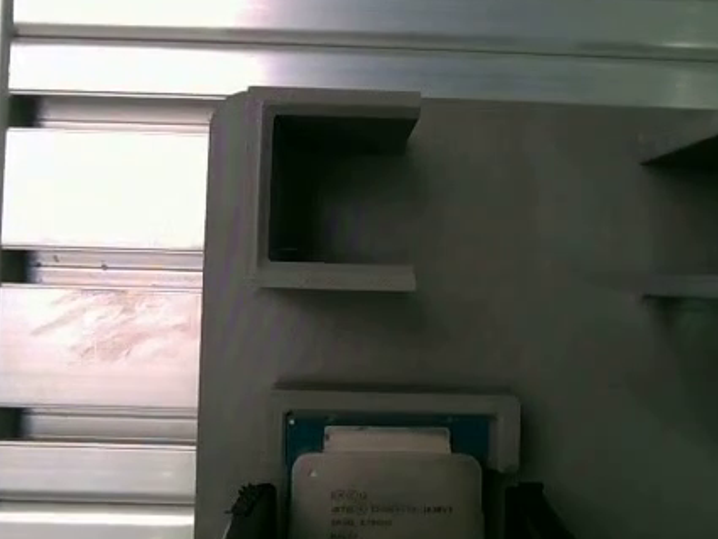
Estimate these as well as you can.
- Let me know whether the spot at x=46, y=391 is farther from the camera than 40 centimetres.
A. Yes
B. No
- B.
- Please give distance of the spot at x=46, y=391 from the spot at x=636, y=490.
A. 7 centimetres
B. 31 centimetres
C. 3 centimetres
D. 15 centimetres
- D.
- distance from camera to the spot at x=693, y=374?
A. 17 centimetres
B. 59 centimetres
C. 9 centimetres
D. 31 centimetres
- A.
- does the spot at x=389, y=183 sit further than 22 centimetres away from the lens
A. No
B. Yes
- A.
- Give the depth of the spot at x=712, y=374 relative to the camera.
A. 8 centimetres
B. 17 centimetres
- B.
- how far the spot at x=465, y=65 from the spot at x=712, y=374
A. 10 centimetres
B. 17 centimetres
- A.
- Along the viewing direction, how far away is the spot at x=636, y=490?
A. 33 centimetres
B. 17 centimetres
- B.
